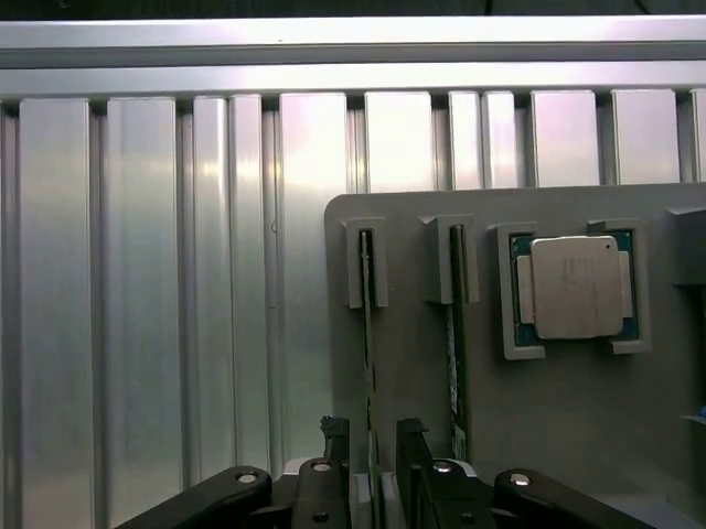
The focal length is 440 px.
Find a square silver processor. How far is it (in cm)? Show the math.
Pixel: (575, 291)
Endpoints: (568, 237), (574, 338)
Span in pixels = √((574 − 568)² + (338 − 237)²) = 101 px
True span ≈ 4.3 cm
Depth = focal length × true span ÷ span in pixels = 440 × 4.3 ÷ 101 = 18.7 cm
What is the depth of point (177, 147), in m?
0.199
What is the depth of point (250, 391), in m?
0.195
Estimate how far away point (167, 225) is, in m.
0.196
